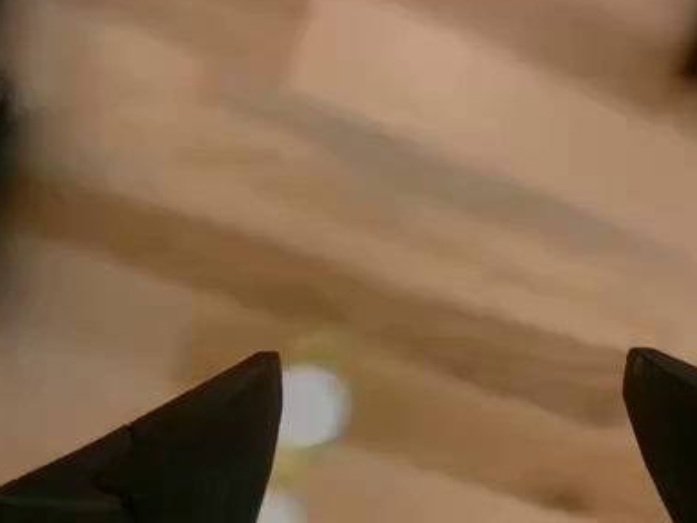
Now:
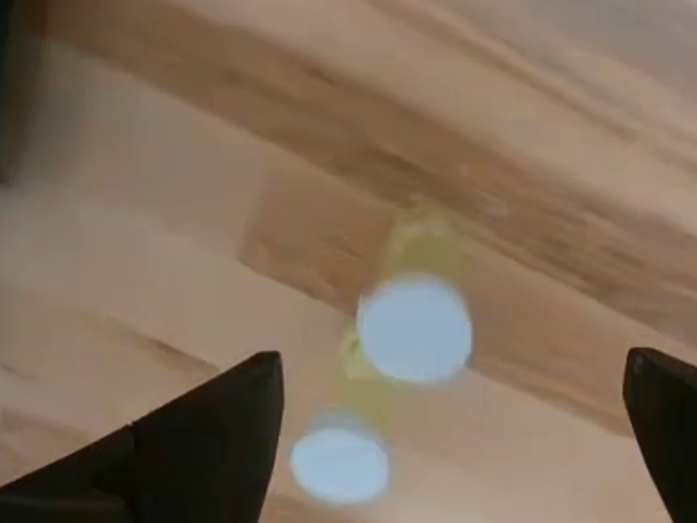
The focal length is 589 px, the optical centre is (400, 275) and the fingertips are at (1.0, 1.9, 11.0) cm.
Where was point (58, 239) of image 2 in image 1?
[15, 384]
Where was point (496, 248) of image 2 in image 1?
[373, 348]
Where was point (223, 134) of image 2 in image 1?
[155, 287]
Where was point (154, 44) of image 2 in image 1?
[98, 227]
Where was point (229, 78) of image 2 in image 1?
[158, 246]
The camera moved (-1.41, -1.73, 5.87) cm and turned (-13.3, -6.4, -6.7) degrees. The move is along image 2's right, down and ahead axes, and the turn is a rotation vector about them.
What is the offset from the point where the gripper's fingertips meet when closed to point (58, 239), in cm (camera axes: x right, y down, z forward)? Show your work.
In image 1: (15, 384)
Lens distortion: small
Corrected for the turn = (15, 384) rotated by (13.3, 6.4, 6.7) degrees = (104, 205)
Shift in x = 104 − 58 = 46 px
Pixels from centre = 104 − 400 = -296 px
Depth = (focal length × move right − pixels from centre × move ahead) ÷ shift = (589 × (-1.41) − (-296) × 5.87) ÷ 46 = (-830.49 − (-1737.52)) ÷ 46 = 907.03 ÷ 46 = 19.7 cm
Right of the camera = (x − centre x) × depth ÷ focal length = (58 − 400) × 19.7 ÷ 589 = -11.4 cm
Down from the camera = (y − centre y) × depth ÷ focal length = (239 − 275) × 19.7 ÷ 589 = -1.2 cm
From the fingertips = (right, down, depth) − fingertips = (-11.4, -1.2, 19.7) − (1.0, 1.9, 11.0) = (-12.4, -3.1, 8.7) cm
Would closing now pinch that exact spot? no
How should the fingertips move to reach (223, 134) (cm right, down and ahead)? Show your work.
In image 1: (155, 287)
Lens distortion: small
Corrected for the turn = (155, 287) rotated by (13.3, 6.4, 6.7) degrees = (232, 126)
Shift in x = 232 − 223 = 9 px, too small to triangulate
Estimated depth ≈ 18.6 cm
Right of the camera = (x − centre x) × depth ÷ focal length = (223 − 400) × 18.6 ÷ 589 = -5.6 cm
Down from the camera = (y − centre y) × depth ÷ focal length = (134 − 275) × 18.6 ÷ 589 = -4.5 cm
From the fingertips = (right, down, depth) − fingertips = (-5.6, -4.5, 18.6) − (1.0, 1.9, 11.0) = (-6.6, -6.4, 7.6) cm
Would closing now pinch that exact spot? no
